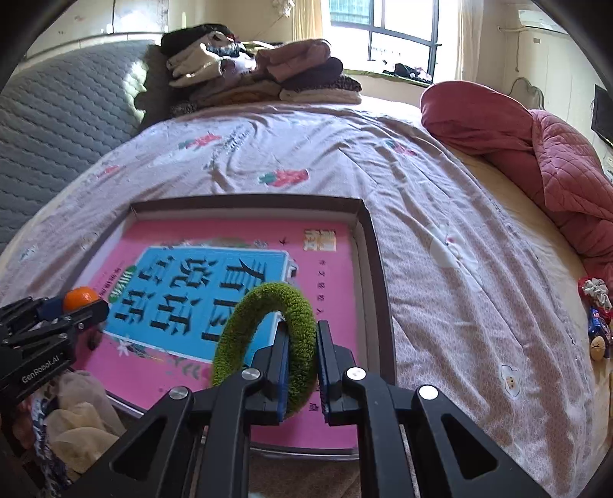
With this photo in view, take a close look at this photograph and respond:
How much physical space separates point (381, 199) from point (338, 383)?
0.875ft

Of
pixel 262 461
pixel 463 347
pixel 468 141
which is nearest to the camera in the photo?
pixel 262 461

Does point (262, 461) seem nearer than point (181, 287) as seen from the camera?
Yes

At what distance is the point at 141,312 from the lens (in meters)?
0.167

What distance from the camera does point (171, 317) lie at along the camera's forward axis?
165 millimetres

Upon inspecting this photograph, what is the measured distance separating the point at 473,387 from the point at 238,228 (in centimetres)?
26.2

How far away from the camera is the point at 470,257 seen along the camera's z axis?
8.45 inches

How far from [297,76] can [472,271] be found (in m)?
1.059

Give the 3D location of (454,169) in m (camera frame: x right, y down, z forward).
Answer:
(0.281, -0.183, 0.346)

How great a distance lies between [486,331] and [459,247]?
112 mm

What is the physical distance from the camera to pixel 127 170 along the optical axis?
38.9 cm

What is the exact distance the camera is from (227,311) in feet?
0.563

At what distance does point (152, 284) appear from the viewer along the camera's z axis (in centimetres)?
18.9

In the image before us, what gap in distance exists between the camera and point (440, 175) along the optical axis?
1.151ft

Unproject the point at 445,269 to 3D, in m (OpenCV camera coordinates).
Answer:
(0.136, 0.001, 0.198)

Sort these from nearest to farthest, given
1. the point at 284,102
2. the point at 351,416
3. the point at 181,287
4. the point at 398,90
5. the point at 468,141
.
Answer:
the point at 351,416 → the point at 181,287 → the point at 468,141 → the point at 284,102 → the point at 398,90

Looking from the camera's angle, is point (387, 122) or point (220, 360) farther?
point (387, 122)

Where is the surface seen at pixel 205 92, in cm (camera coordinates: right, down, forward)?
(-50.3, -89.2, 86.9)

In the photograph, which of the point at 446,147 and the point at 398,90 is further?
the point at 398,90

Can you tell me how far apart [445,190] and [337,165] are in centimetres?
18.2

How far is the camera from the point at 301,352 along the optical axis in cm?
9.8

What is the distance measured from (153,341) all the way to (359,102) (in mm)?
1181

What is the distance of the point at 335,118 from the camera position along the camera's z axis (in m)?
0.551
